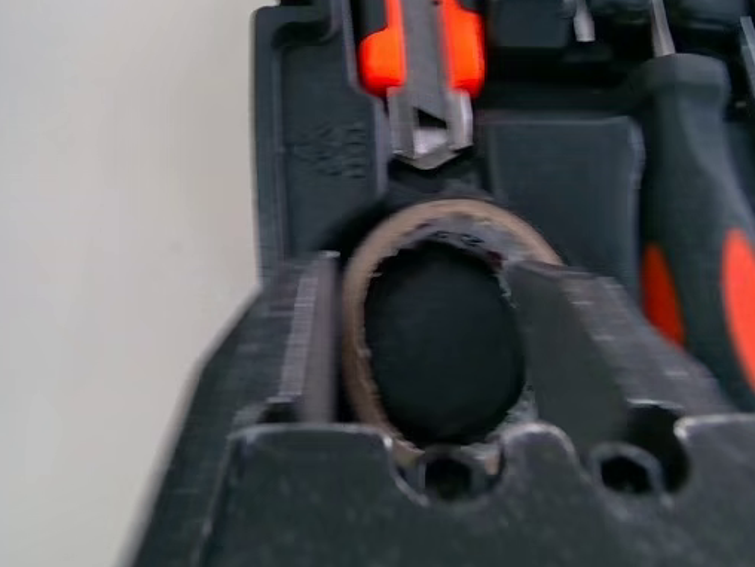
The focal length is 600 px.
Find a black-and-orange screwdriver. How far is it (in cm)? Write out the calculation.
Location: (421, 51)
Opposite edges: (360, 39), (481, 26)
Apparent span = √((481 - 360)² + (39 - 26)²) = 122 px
Physical span ≈ 2.6 cm
Distance from the camera = focal length × physical span / apparent span = 600 × 2.6 / 122 = 12.8 cm
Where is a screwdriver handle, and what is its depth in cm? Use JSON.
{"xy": [711, 289], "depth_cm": 10.9}
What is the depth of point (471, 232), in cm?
10.3
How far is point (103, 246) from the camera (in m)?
0.126
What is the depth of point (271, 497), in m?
0.046
